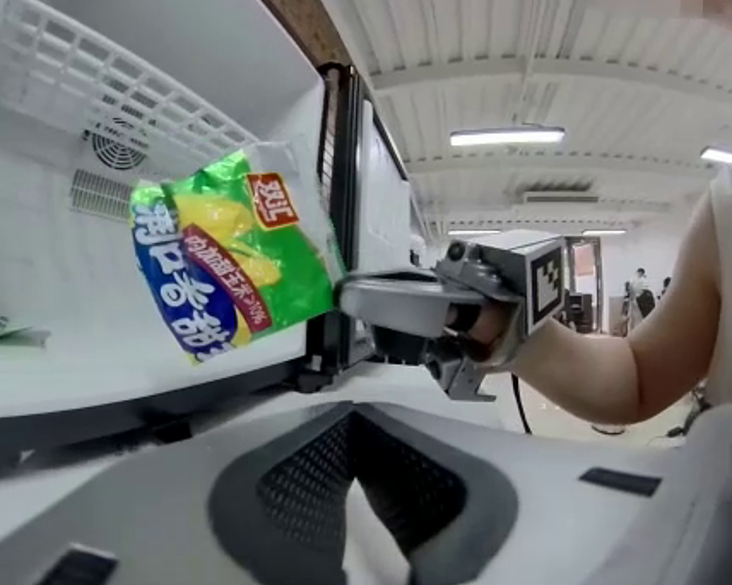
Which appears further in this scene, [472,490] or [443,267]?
[443,267]

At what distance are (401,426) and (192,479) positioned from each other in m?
0.067

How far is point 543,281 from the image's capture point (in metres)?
0.179

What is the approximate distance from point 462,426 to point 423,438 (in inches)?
0.63

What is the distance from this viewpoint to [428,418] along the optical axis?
0.094 m

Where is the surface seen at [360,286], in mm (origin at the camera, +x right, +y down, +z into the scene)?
(-4, -4, 164)

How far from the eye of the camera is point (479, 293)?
183mm

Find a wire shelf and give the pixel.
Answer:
(122, 86)

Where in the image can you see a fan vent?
(118,149)

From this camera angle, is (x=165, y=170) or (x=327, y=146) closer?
(x=165, y=170)

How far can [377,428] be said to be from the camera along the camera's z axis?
0.296 feet

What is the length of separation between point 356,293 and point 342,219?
0.721 ft

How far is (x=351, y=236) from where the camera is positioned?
360mm

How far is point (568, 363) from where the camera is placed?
0.763ft

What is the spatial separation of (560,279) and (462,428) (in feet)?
0.579

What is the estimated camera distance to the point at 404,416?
9.7cm

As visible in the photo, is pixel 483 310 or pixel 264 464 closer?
pixel 264 464

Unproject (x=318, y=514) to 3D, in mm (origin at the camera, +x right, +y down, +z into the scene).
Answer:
(-16, 80, 77)

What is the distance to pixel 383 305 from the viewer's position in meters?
0.166
